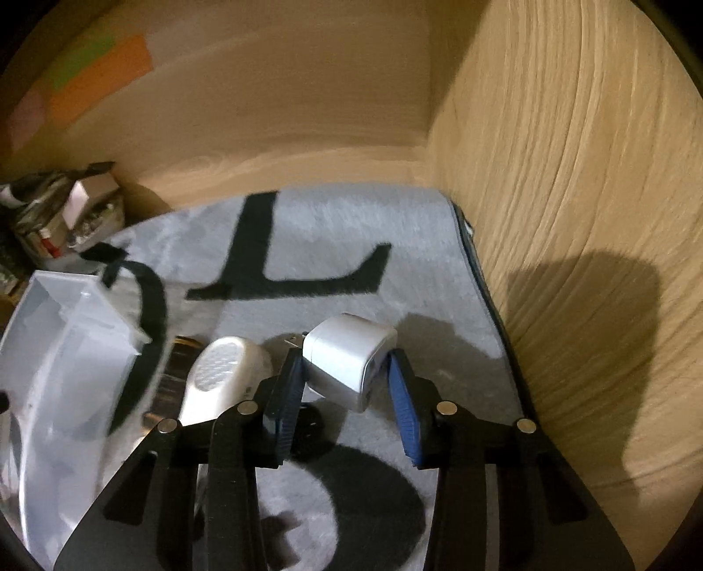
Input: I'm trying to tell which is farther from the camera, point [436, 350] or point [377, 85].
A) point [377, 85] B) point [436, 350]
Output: A) point [377, 85]
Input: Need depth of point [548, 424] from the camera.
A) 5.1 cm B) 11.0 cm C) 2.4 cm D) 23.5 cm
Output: B) 11.0 cm
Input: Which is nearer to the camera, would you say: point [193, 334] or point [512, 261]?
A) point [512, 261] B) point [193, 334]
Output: A) point [512, 261]
